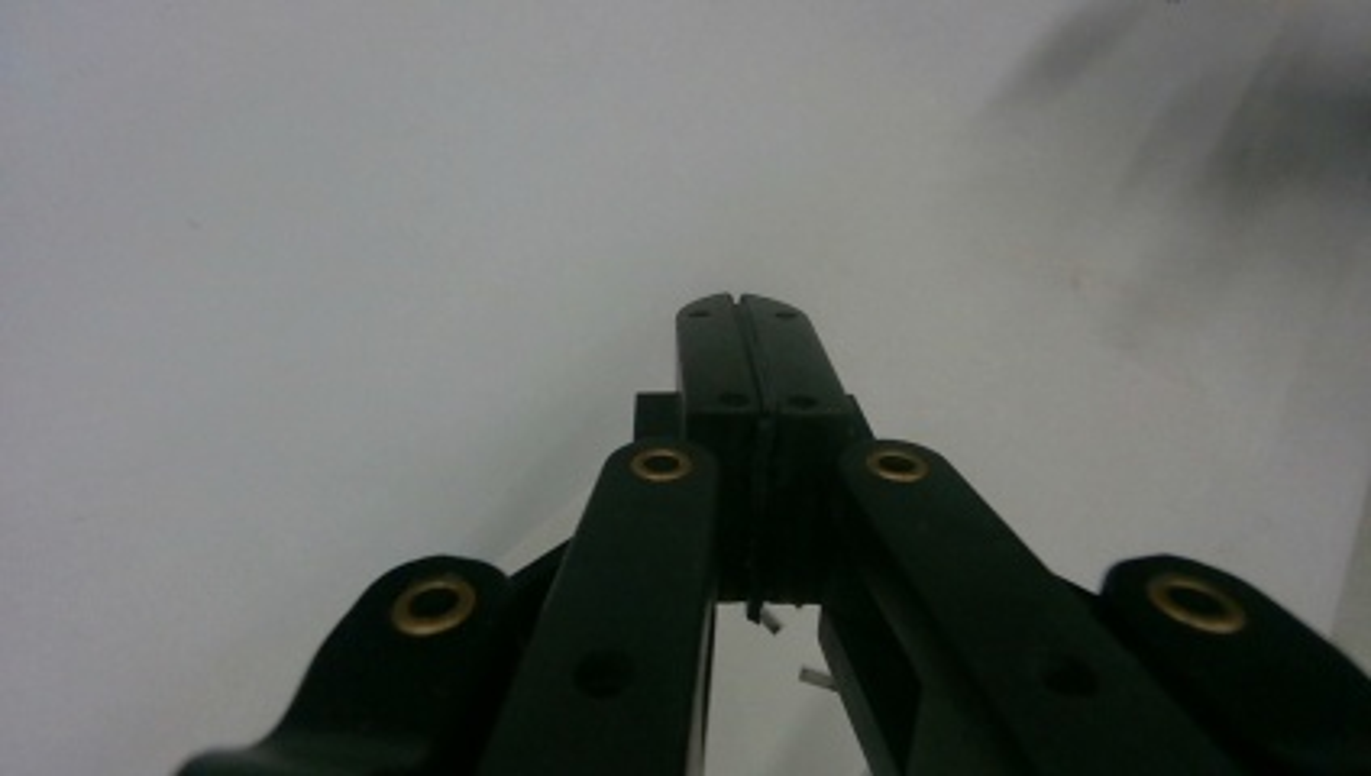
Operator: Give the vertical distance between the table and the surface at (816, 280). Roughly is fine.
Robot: 0 centimeters
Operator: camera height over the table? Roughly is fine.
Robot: 15 centimeters
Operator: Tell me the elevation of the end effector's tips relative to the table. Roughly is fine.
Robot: 6 centimeters
